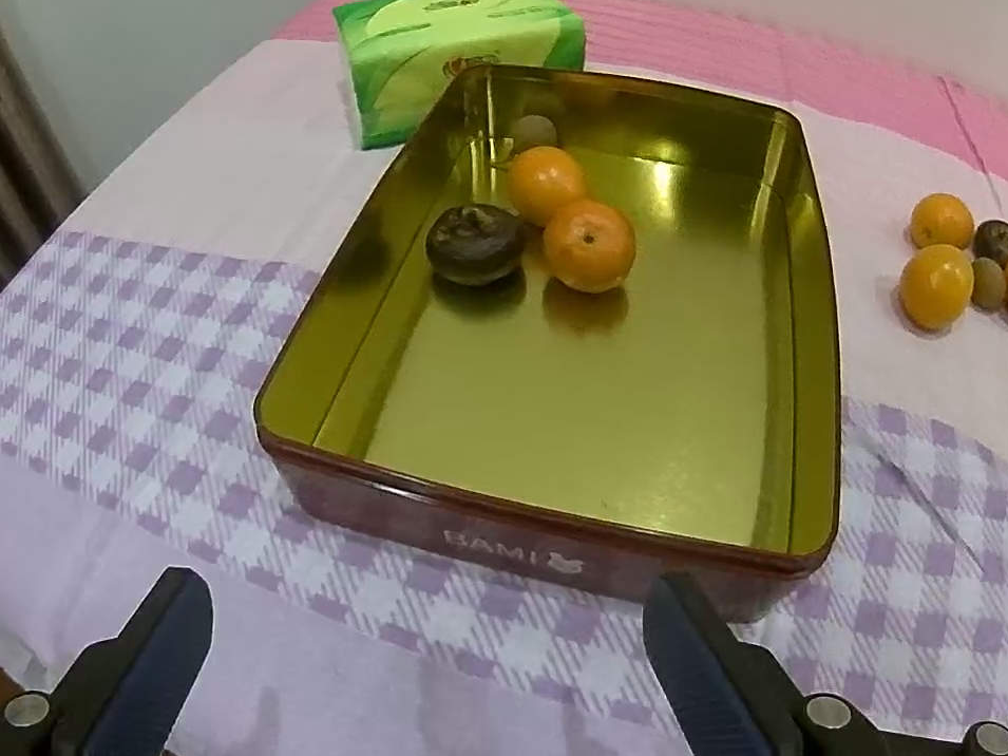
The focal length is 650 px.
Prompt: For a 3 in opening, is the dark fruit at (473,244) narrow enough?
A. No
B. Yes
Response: B

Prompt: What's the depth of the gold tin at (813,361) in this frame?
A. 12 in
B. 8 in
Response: B

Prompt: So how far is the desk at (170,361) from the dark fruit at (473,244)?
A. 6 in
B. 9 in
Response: A

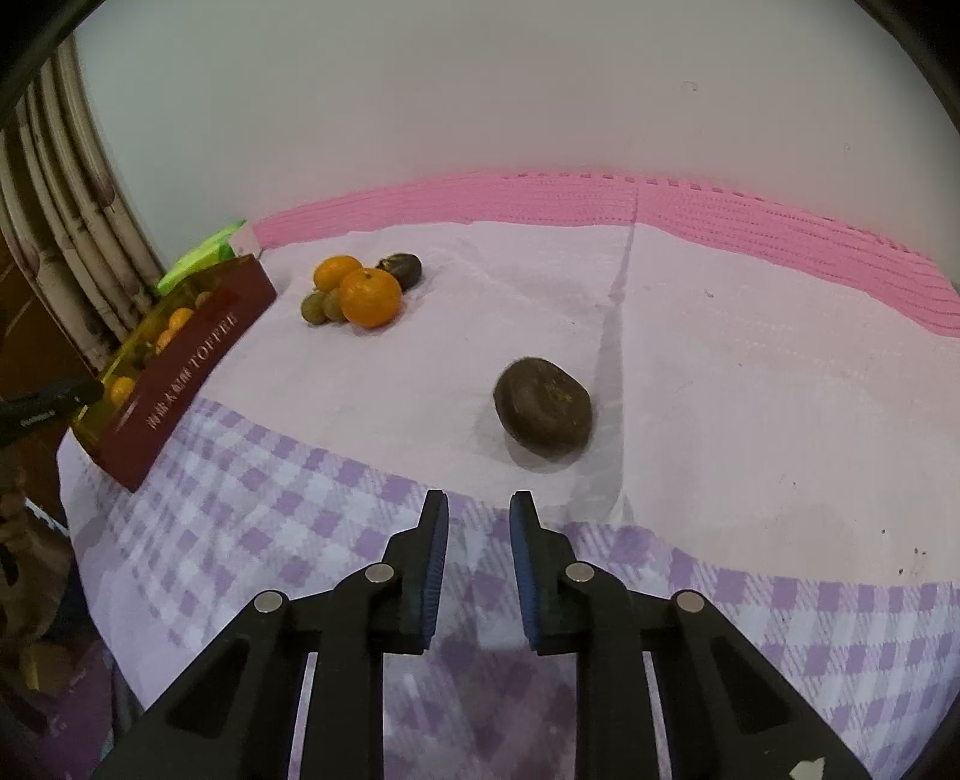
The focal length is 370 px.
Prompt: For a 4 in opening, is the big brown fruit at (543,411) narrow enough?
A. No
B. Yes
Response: B

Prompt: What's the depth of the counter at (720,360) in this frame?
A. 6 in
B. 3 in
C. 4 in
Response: A

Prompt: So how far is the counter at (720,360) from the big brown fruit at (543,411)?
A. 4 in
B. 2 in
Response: A

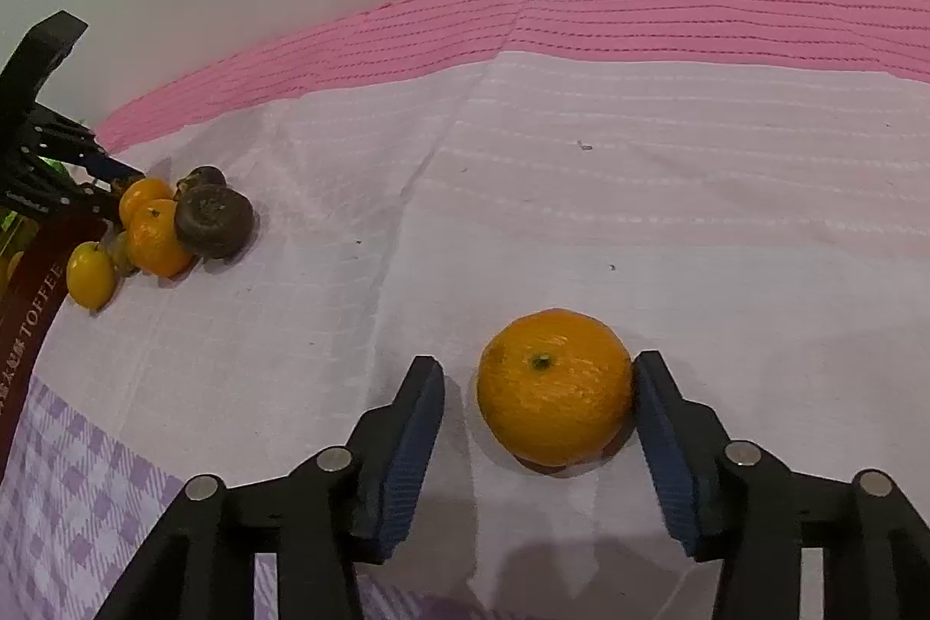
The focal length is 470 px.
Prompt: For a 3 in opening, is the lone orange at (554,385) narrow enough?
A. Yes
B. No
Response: A

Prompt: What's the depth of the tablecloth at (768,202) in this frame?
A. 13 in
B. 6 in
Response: B

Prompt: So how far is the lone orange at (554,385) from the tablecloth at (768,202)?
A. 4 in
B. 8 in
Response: A

